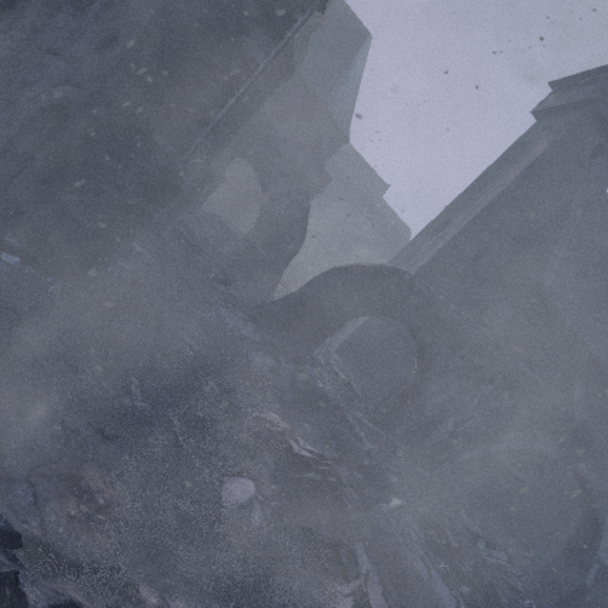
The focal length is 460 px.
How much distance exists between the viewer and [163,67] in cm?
541

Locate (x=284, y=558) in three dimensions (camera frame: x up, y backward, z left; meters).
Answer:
(-2.68, -4.84, 0.21)

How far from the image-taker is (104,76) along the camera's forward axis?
539 cm

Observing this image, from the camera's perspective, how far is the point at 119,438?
426 cm

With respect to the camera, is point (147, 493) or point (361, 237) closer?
point (147, 493)

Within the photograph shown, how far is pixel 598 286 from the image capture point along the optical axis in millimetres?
18383

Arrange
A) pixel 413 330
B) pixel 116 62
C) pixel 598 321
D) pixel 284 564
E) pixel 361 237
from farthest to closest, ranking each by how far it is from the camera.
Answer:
pixel 361 237, pixel 598 321, pixel 413 330, pixel 116 62, pixel 284 564

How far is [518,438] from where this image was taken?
13.3 m

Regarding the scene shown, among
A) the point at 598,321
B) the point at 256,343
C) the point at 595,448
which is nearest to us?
the point at 256,343

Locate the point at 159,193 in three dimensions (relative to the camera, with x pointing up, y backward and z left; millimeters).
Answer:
(1422, -5806, 1864)

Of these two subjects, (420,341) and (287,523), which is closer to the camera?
(287,523)

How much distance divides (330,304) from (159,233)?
475cm

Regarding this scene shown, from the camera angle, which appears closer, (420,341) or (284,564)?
(284,564)

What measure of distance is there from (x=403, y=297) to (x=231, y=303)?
457 cm

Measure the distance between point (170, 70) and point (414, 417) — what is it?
10.7 meters

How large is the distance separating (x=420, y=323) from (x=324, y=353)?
4.25 meters

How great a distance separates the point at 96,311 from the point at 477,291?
1614 centimetres

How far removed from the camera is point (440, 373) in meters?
12.7

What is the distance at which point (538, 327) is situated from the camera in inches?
668

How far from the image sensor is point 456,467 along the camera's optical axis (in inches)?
529

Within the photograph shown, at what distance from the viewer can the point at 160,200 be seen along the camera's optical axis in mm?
5831

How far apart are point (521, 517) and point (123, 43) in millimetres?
21386

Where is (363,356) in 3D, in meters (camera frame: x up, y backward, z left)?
(-2.15, -19.10, -2.44)
